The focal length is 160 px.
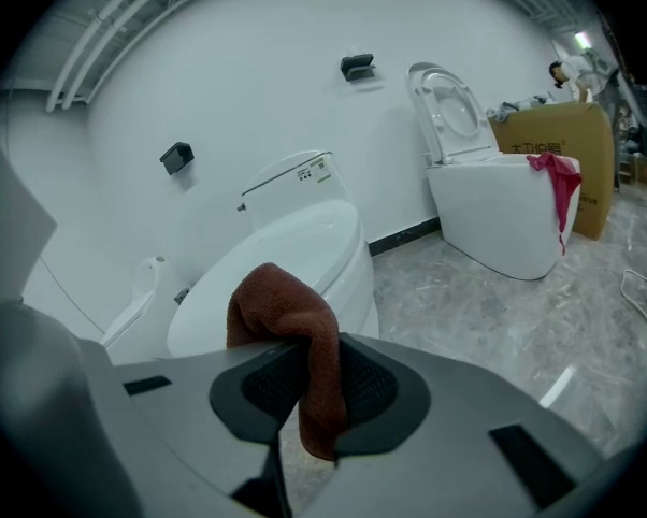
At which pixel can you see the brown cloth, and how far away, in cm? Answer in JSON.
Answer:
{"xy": [293, 331], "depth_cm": 9.0}

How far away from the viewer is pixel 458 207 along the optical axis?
58.3 centimetres

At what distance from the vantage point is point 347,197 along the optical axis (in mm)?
508

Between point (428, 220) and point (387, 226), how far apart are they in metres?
0.29

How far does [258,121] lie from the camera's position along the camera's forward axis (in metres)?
0.68

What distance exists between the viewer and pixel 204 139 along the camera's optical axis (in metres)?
0.69

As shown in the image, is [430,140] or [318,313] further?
[430,140]

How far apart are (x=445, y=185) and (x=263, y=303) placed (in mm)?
861

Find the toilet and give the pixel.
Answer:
(305, 245)

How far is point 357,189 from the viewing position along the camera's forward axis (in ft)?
2.77

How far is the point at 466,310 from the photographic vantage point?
1.425 feet

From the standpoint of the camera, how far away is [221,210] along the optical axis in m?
0.86

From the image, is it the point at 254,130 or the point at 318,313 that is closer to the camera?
the point at 318,313

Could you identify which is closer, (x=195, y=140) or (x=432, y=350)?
(x=432, y=350)

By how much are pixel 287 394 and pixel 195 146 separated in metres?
1.22

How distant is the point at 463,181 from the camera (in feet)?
1.56

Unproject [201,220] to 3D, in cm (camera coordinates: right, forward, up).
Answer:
(-77.0, 87.3, 23.7)

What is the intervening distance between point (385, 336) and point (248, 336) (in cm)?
53.2

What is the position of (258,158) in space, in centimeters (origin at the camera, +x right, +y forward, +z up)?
(-35.4, 76.1, 54.2)
